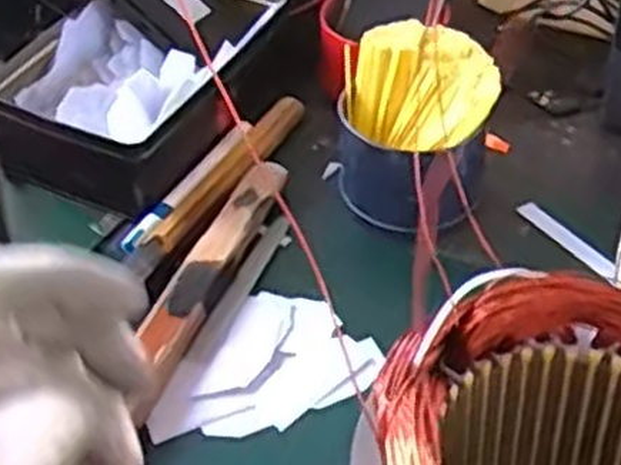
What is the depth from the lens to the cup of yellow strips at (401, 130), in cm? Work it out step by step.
Opposite edges: (414, 18), (414, 234)
Real span across the view ≈ 14.3 cm
Span in the image = 234 − 18 = 216 px
Focal length ≈ 960 px
Distance from the camera = focal length × real span ÷ span in the image = 960 × 14.3 ÷ 216 = 63.6 cm
